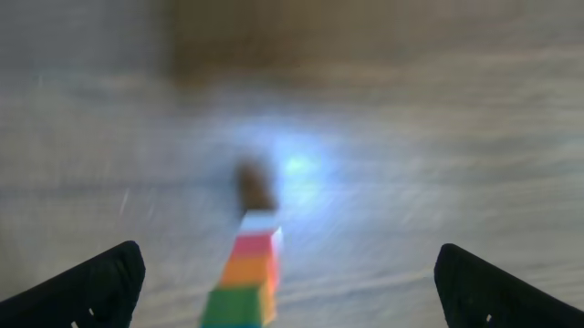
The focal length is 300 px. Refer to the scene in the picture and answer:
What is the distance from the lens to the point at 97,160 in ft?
0.684

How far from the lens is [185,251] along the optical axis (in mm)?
234

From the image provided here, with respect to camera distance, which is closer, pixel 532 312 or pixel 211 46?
pixel 532 312

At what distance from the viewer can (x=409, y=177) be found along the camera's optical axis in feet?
0.702

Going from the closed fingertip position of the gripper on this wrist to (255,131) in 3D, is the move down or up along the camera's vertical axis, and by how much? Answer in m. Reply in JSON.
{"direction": "up", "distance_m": 0.055}

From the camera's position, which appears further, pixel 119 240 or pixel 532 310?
pixel 119 240

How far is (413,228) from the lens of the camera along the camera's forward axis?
8.99 inches

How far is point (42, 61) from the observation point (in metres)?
0.188

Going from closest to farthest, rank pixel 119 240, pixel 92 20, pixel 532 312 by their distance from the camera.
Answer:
pixel 532 312
pixel 92 20
pixel 119 240

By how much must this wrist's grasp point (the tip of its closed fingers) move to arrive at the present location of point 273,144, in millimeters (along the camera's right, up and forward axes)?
(-12, 46, 107)

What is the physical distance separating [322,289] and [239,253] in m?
0.101

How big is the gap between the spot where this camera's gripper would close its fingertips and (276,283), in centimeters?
16.1

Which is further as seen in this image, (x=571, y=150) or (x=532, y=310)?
(x=571, y=150)

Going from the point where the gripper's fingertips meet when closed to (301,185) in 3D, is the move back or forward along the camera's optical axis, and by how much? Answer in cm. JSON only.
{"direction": "forward", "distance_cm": 11.7}

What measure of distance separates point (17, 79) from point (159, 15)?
0.337 ft

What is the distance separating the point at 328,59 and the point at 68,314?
17.7 centimetres

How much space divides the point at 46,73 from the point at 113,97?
4.3 centimetres

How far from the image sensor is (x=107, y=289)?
81 millimetres

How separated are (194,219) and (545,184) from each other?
0.853 ft

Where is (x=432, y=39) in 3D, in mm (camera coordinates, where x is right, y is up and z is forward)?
(89, 81, 188)

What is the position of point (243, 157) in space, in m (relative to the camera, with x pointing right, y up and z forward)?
(-0.033, 0.007, 0.209)

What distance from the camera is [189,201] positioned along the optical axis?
0.720 ft

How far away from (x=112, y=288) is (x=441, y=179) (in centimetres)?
20.8

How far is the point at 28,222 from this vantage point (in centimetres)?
22.5

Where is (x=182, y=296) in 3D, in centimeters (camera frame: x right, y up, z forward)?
(-9.0, -10.8, 24.9)

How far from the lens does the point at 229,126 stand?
202 mm

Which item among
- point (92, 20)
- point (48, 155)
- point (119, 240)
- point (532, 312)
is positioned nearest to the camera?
point (532, 312)
